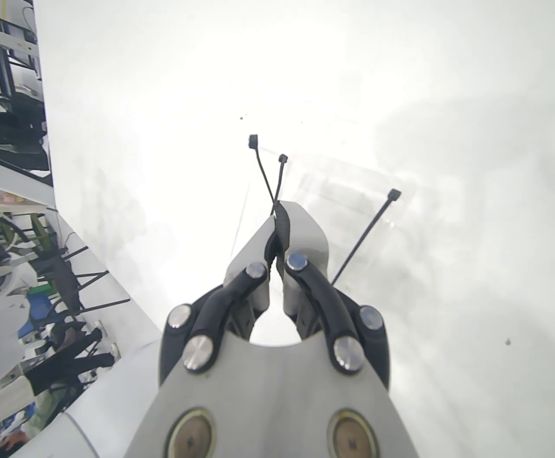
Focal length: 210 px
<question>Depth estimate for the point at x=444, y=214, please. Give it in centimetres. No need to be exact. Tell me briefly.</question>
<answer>Close to 12 centimetres.</answer>
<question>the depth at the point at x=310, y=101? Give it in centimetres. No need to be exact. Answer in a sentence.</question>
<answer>Its depth is about 14 centimetres.</answer>
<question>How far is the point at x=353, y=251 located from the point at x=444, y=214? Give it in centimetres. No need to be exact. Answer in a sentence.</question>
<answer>I'd say 6 centimetres.</answer>
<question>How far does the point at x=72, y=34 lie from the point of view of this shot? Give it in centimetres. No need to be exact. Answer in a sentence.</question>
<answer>The depth is 31 centimetres.</answer>
